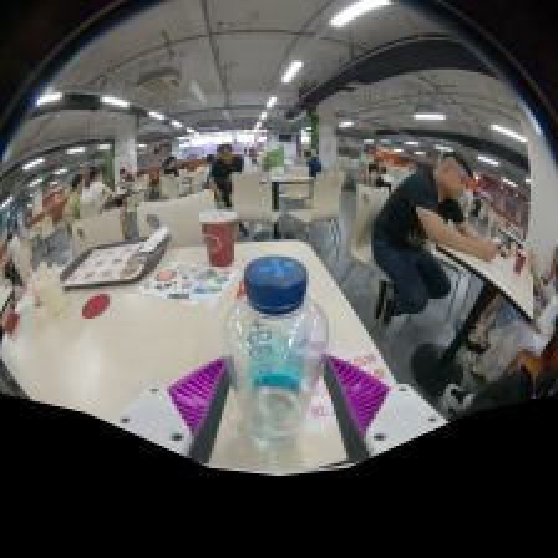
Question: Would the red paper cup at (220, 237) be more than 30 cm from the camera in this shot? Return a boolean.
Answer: True

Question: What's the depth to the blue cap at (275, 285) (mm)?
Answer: 92 mm.

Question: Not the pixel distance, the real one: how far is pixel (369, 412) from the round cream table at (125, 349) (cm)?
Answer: 37.1 cm.

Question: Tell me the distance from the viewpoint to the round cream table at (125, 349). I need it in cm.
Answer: 28.4 cm.

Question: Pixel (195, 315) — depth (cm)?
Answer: 37.7 cm.

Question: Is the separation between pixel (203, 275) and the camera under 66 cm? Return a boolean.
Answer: True

